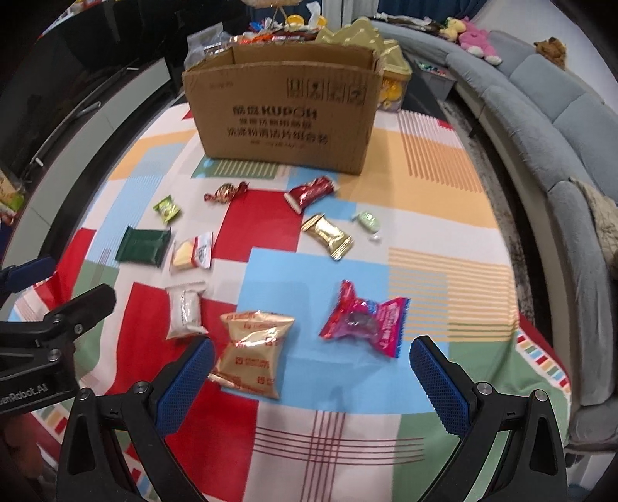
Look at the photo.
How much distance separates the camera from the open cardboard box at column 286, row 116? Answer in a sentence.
It's about 234 millimetres away.
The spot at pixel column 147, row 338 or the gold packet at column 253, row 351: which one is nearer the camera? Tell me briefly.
Looks like the gold packet at column 253, row 351.
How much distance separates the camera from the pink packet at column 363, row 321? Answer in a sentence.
The camera is 199 millimetres from the pink packet at column 363, row 321.
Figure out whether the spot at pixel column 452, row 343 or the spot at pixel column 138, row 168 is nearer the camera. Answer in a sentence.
The spot at pixel column 452, row 343 is nearer.
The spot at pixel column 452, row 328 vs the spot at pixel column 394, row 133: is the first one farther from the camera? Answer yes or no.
No
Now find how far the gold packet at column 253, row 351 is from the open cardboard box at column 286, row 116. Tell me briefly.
About 248 millimetres apart.
